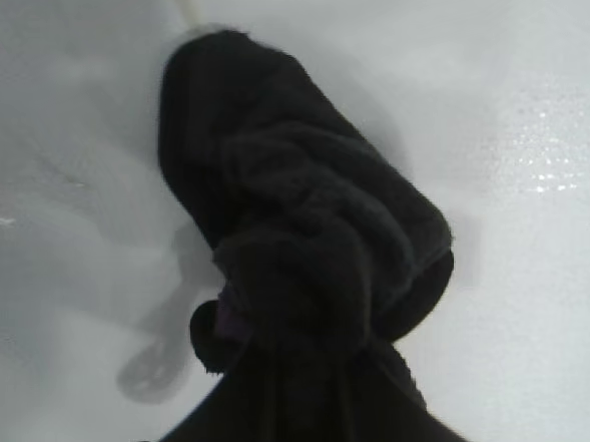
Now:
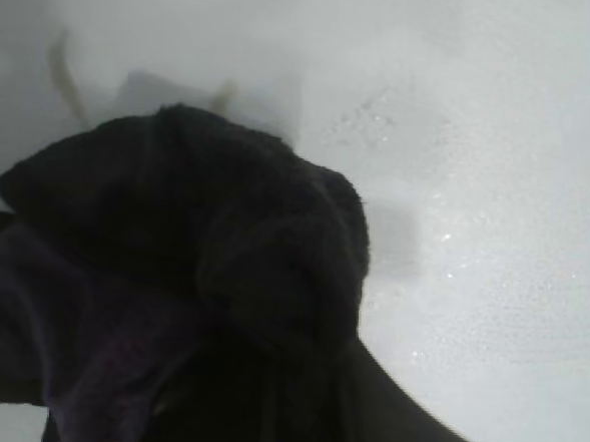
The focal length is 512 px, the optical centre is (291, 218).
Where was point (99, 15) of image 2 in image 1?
out of view
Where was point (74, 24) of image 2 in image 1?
out of view
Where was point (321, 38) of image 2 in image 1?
out of view
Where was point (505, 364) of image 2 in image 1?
[529, 200]
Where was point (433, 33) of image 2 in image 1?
out of view
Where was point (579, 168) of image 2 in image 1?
out of view
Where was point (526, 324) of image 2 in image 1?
[551, 152]
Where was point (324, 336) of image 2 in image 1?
on the gripper
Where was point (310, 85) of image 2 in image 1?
out of view
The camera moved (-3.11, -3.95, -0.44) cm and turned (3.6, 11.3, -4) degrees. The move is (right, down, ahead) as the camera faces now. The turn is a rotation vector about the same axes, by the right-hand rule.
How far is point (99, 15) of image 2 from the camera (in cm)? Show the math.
Same point in image 1: out of view, so can't triangulate
Depth by eye ≈ 14.3 cm
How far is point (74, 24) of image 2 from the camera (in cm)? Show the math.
Same point in image 1: out of view, so can't triangulate
Depth by eye ≈ 14.3 cm
